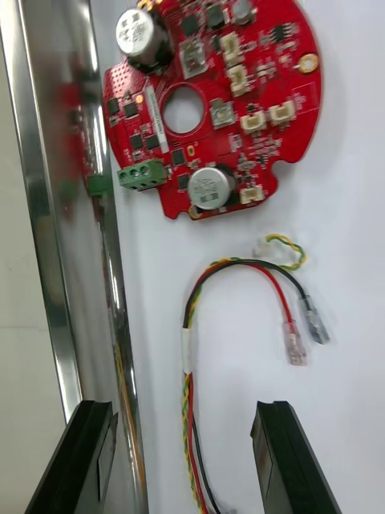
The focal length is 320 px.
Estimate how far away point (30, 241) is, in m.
0.165
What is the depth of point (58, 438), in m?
0.189
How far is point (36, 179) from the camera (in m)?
0.124
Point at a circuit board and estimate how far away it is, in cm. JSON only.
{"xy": [260, 83], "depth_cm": 11.9}
